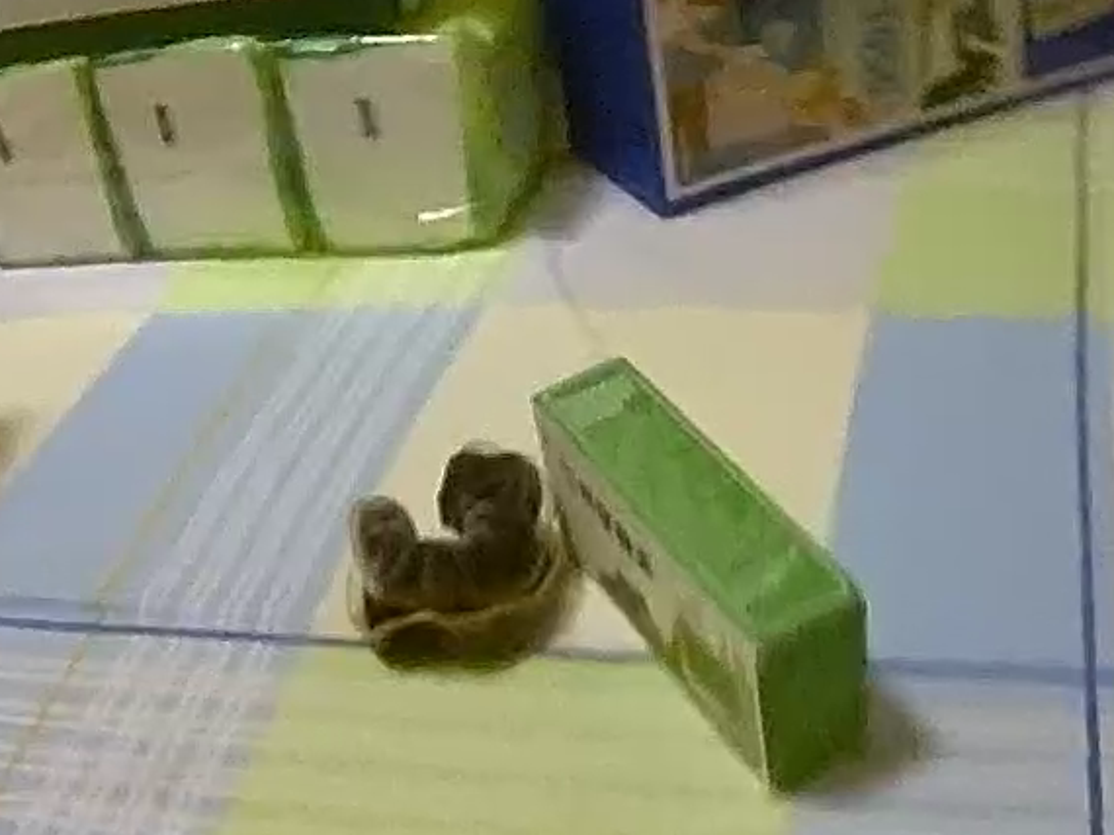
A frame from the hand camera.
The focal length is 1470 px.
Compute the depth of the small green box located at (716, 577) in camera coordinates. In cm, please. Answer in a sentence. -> From the viewpoint of this photo, the small green box located at (716, 577) is 34.8 centimeters away.
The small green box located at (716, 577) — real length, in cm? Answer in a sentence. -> Based on the photo, the length of the small green box located at (716, 577) is estimated at 12.8 centimeters.
